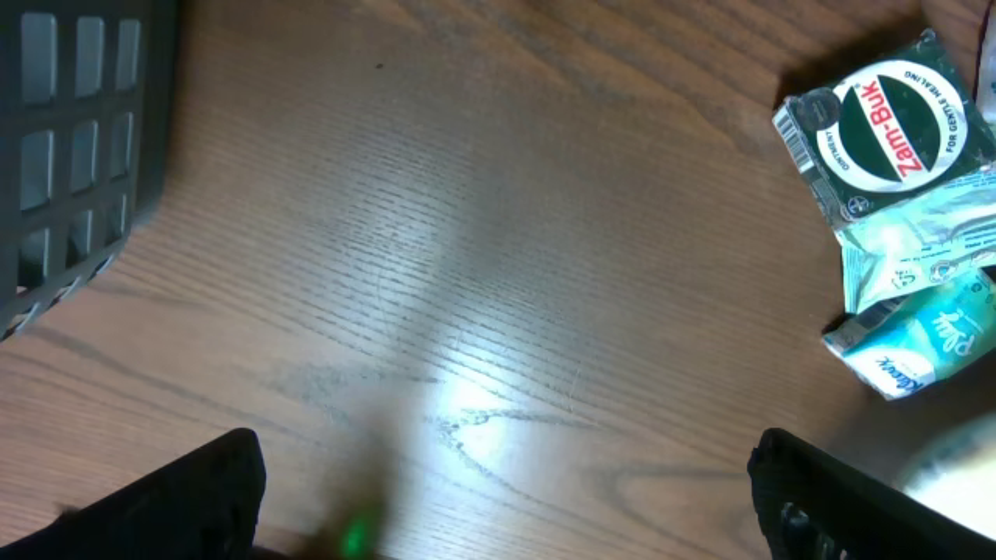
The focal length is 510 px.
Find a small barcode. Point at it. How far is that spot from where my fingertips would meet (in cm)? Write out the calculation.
Where the fingertips would meet: pixel (496, 460), depth ≈ 9.5 cm
Small barcode: pixel (783, 119), depth ≈ 23.0 cm
Forward = object depth - fingertip depth = 23.0 - 9.5 = 13.5 cm
Right of the fingertips ≈ 13.0 cm
Down from the fingertips ≈ -10.8 cm
Total distance = sqrt(forward^2 + right^2 + down^2) = sqrt(13.5^2 + 13.0^2 + (-10.8)^2) = 21.6 cm
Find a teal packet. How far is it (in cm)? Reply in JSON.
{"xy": [922, 333], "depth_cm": 25.2}
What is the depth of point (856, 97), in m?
0.214
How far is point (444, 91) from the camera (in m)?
0.241
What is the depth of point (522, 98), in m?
0.242
